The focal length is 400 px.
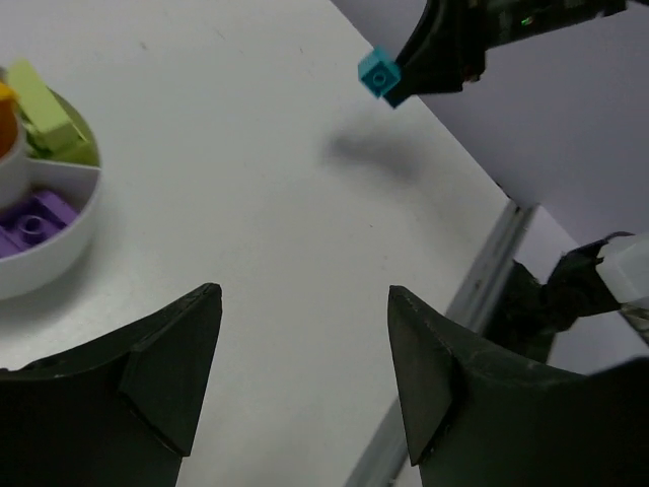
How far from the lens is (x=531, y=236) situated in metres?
0.68

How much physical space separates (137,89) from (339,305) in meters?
0.32

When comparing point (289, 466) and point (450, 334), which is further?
point (289, 466)

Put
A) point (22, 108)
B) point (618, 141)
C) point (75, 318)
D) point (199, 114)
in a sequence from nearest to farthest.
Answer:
point (22, 108) < point (75, 318) < point (199, 114) < point (618, 141)

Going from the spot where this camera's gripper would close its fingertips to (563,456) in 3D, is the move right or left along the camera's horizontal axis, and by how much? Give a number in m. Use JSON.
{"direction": "right", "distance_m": 0.035}

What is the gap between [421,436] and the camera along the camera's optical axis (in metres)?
0.10

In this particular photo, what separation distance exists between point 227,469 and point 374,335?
202 mm

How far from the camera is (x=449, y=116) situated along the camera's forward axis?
74.9 centimetres

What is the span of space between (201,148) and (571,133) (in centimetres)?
59.7

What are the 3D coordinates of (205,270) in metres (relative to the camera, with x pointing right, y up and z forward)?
(-0.106, -0.022, 0.378)

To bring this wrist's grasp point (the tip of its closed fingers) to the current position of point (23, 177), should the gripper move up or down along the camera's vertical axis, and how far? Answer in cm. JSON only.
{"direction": "up", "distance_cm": 6.2}

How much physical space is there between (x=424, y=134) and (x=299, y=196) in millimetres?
301

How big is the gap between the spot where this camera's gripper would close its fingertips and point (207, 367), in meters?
0.04

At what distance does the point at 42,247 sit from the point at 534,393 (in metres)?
0.27

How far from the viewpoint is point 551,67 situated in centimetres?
62.2

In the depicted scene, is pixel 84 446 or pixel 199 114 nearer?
pixel 84 446

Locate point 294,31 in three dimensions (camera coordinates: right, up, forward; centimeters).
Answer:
(-3.4, 32.9, 60.3)

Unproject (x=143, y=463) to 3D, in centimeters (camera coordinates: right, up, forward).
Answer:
(-3.7, -4.6, 8.4)

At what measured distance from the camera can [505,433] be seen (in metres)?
0.06

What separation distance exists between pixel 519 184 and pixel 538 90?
0.557ft

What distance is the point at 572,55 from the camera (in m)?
0.60

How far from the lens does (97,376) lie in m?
0.07

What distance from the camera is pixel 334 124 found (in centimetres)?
55.8

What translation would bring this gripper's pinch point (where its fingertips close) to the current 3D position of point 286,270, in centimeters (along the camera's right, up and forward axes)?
(-2.7, -0.7, 27.3)

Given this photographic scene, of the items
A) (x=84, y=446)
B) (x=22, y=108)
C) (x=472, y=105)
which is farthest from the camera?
(x=472, y=105)

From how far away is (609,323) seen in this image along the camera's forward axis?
2.282 ft

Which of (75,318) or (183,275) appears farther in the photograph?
(183,275)
